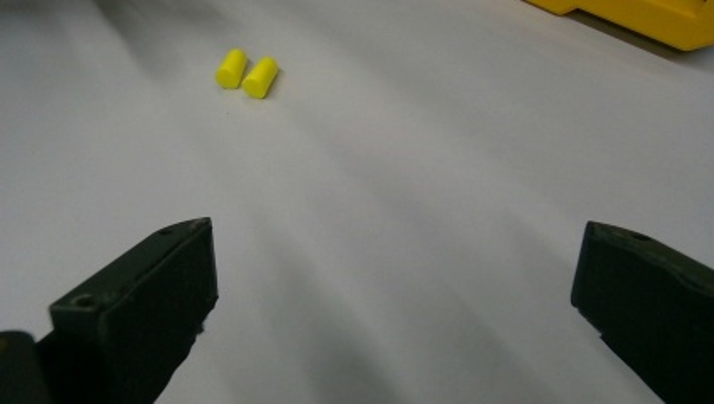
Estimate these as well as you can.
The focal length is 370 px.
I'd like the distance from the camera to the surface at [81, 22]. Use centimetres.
25 cm or so.
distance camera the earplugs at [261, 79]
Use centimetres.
About 19 cm.
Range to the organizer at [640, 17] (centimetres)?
19 cm.
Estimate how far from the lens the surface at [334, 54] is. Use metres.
Depth: 0.21 m.
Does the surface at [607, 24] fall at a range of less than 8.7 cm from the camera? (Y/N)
N
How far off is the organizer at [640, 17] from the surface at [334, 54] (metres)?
Somewhere around 0.16 m.
